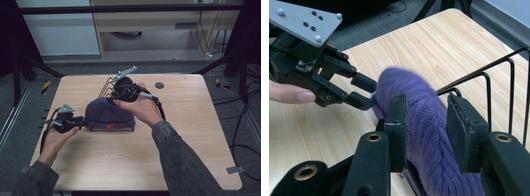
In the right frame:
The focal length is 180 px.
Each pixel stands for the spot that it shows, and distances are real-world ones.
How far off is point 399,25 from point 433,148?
1.449 meters

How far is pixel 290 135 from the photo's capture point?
1.076 ft

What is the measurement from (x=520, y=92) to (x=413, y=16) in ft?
4.445

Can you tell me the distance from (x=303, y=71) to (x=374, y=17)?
4.817ft

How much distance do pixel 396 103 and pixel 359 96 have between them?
0.171 metres

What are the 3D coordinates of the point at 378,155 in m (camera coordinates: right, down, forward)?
(-0.007, 0.020, 0.061)

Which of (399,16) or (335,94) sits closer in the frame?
(335,94)

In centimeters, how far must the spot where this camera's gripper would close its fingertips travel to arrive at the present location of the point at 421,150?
4.5

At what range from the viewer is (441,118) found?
0.128 meters

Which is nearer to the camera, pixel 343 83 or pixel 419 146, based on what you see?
pixel 419 146

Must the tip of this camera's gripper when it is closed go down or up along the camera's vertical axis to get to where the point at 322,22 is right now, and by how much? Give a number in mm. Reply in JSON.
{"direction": "up", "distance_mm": 90}

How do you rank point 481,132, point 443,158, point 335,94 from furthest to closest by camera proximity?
point 335,94 > point 443,158 > point 481,132

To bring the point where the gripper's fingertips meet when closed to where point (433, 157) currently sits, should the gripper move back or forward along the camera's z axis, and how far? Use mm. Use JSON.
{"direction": "forward", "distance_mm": 25}

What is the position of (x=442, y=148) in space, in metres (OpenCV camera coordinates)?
(0.032, 0.038, 0.130)

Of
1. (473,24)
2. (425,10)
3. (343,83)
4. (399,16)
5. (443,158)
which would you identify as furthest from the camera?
(399,16)

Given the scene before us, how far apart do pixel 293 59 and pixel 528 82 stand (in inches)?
10.12

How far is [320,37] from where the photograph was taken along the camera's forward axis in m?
0.188

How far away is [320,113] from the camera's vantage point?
0.348 metres

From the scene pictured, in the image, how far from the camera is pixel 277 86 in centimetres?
20.5

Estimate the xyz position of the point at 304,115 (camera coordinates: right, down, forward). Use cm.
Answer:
(-18.0, 3.3, 34.8)

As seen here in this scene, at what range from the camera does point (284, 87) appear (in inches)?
8.11

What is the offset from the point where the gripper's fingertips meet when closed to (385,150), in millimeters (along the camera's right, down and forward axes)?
(-22, 10, -48)

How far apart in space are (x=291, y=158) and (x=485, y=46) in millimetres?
459

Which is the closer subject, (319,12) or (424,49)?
(319,12)

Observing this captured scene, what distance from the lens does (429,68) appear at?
38.7cm

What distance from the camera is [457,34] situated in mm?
439

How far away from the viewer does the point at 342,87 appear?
1.245 ft
